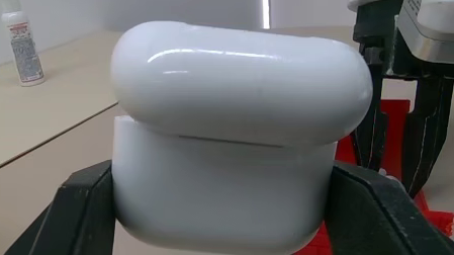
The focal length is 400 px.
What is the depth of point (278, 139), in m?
0.075
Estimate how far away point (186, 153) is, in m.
0.084
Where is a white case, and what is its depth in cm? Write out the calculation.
Pixel: (234, 158)
Edge pixels: (221, 253), (246, 30)
Size in pixels = √((246 − 221)² + (253 − 30)²) = 224 px
Actual size ≈ 4.9 cm
Depth = focal length × actual size / size in pixels = 400 × 4.9 / 224 = 8.8 cm
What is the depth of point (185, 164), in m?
0.085
